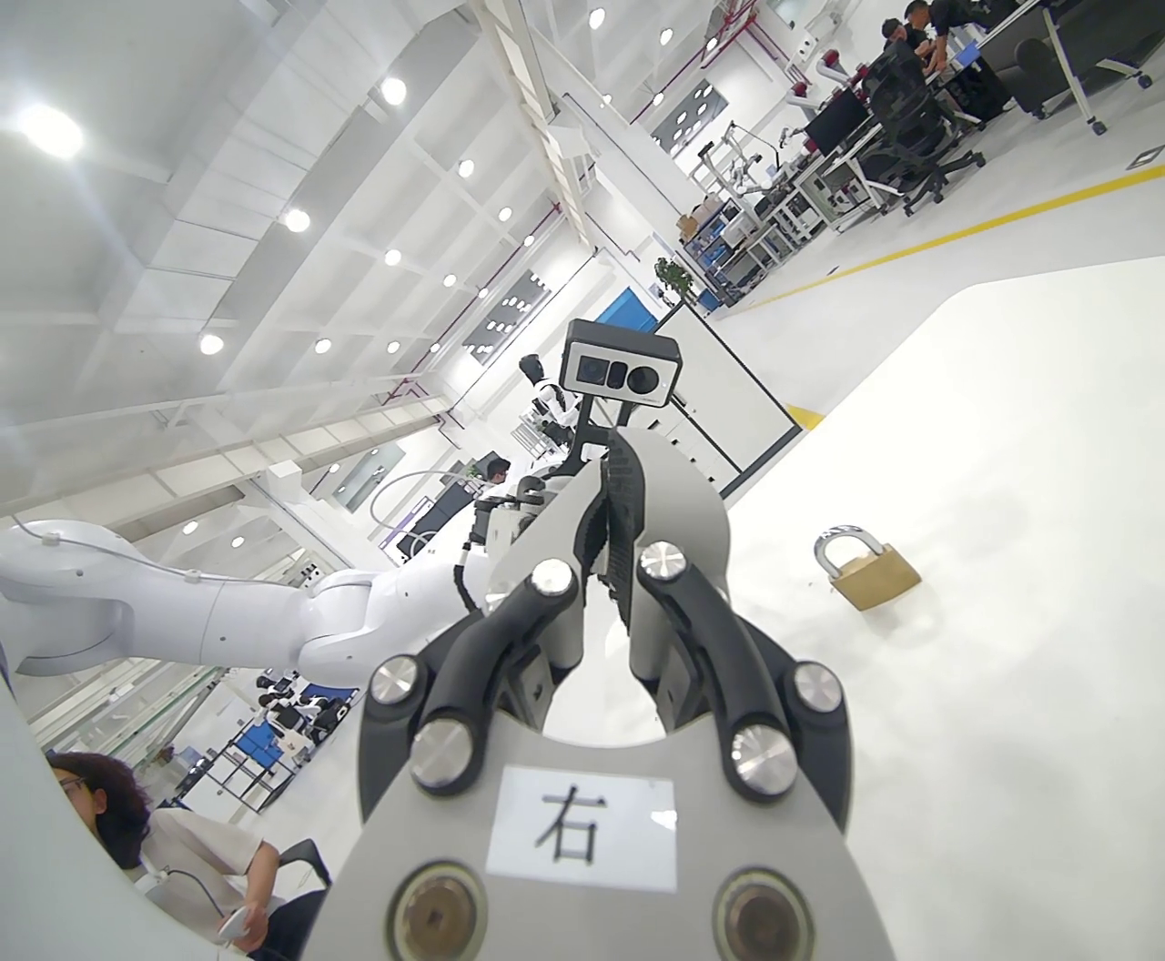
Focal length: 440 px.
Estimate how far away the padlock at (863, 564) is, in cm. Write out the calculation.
Real size ≈ 4.2 cm
Endpoints: (837, 591), (884, 544)
Size in pixels = √((884 − 837)² + (591 − 544)²) = 66 px
Distance from the camera = focal length × real size ÷ size in pixels = 440 × 4.2 ÷ 66 = 28.0 cm
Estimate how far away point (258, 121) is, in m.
2.62
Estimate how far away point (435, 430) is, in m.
5.71
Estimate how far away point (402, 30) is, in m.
2.83
